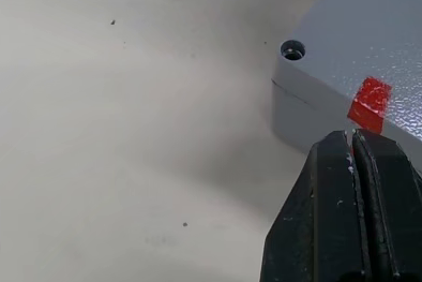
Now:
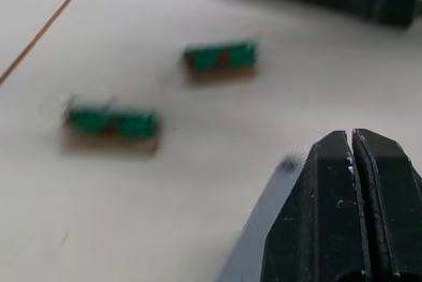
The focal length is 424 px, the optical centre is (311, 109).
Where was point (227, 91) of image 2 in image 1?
out of view
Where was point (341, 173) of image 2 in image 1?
on the gripper
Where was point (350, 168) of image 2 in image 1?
on the gripper
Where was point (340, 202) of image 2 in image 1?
on the gripper
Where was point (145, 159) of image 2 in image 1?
out of view
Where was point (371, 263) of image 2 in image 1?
on the gripper
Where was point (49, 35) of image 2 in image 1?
out of view
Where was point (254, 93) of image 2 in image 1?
out of view
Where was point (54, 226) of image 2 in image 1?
out of view
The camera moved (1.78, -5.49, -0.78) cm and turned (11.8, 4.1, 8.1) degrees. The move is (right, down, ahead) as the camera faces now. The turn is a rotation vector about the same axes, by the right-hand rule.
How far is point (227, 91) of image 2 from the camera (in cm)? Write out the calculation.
Same point in image 1: out of view, so can't triangulate
Depth by eye ≈ 26.7 cm
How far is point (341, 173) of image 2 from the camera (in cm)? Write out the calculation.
Same point in image 1: it moves with the camera, so can't triangulate
Depth by eye ≈ 7.4 cm
